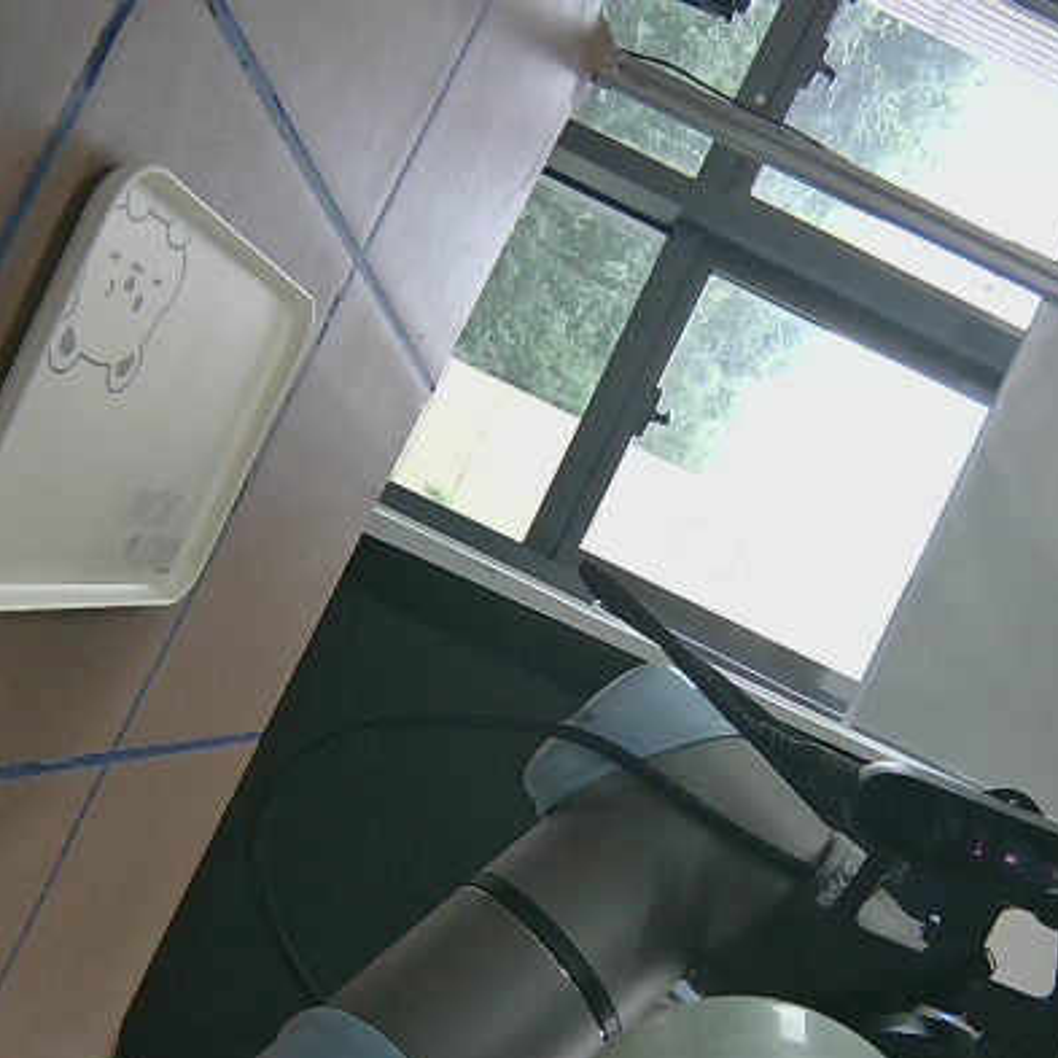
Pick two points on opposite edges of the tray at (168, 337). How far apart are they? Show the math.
Real size: about 22.3 cm
Edges: (43, 606), (222, 220)
Size in the image = sqrt((222 - 43)^2 + (606 - 220)^2) = 425 px
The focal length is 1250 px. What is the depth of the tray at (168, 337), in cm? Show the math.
Distance = focal length * real size / size in the image = 1250 * 22.3 / 425 = 65.6 cm
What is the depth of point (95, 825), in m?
0.923
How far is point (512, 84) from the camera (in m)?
1.076
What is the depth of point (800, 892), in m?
0.422
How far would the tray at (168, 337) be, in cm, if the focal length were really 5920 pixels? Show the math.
Distance = focal length * real size / size in the image = 5920 * 22.3 / 425 = 310.6 cm
